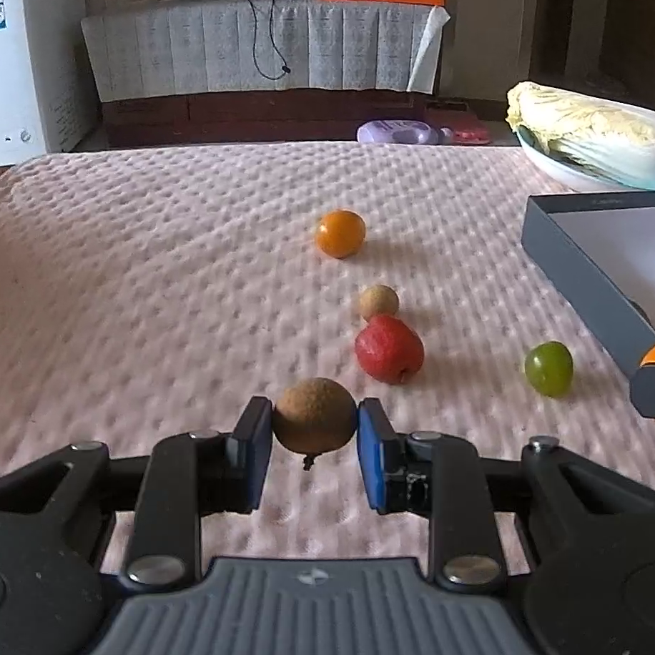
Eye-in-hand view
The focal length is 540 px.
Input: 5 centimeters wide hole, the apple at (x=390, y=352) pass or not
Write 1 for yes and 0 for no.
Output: 1
